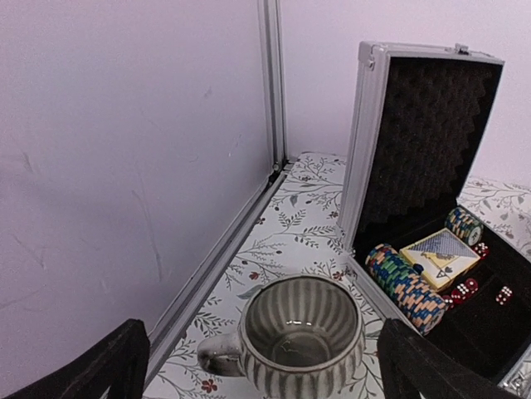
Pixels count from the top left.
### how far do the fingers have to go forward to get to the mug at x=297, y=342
8.9 cm

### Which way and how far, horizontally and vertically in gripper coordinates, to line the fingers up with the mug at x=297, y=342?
Right: 3.0 cm, down: 13.2 cm

